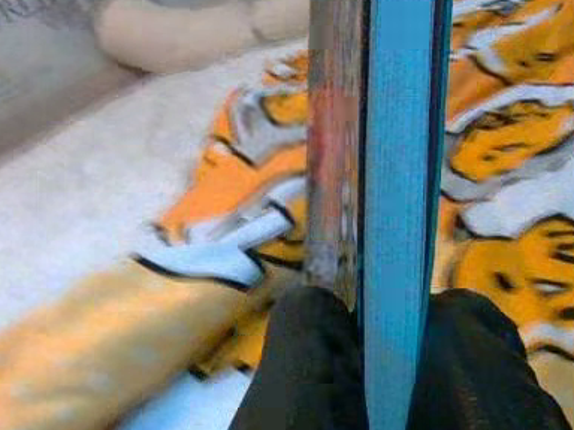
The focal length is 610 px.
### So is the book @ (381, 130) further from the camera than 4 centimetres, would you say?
yep

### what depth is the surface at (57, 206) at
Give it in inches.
~35.2 inches

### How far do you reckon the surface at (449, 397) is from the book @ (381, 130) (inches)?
~1.2 inches

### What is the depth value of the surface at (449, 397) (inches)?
~2.4 inches

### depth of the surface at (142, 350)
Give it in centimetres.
~33.9 centimetres

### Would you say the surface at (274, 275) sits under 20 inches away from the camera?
yep

